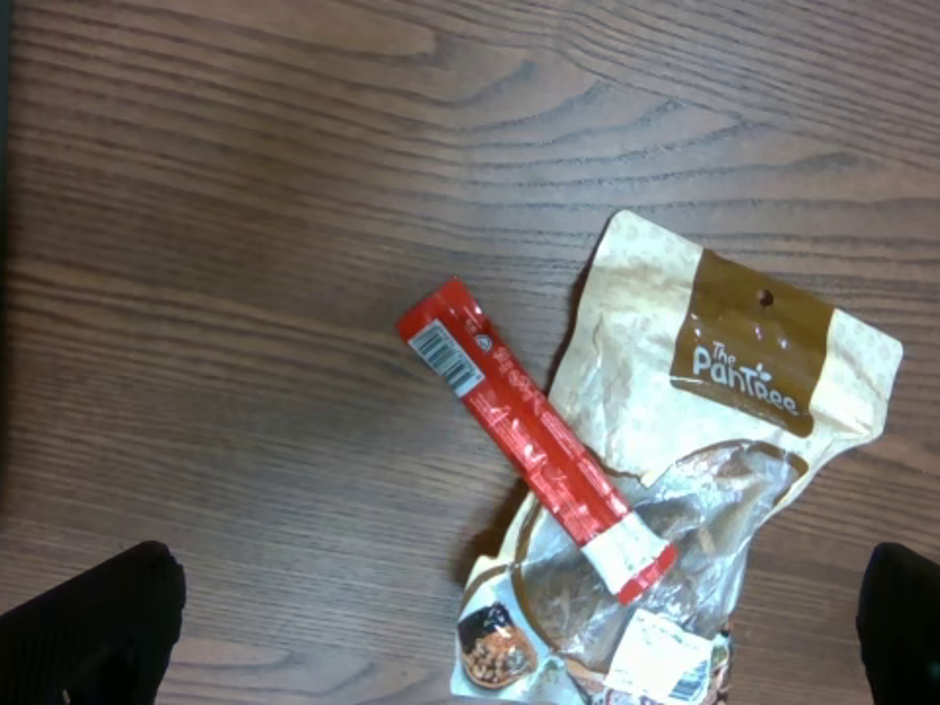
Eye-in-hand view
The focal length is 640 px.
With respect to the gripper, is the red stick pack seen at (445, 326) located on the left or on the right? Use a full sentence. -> To grasp the red stick pack seen at (445, 326), the jaws have to slide left.
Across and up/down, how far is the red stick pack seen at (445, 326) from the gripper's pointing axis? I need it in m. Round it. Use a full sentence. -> To center the red stick pack seen at (445, 326) on the tool axis, the gripper moves 0.03 meters left and 0.03 meters down.
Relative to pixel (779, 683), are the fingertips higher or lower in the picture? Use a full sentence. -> In the picture, the fingertips appear higher than pixel (779, 683).
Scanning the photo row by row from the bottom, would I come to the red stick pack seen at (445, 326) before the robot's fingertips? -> No.
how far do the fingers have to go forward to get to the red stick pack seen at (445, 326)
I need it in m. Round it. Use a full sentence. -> The gripper's remaining advance to be level with the red stick pack seen at (445, 326) is 0.17 meters.
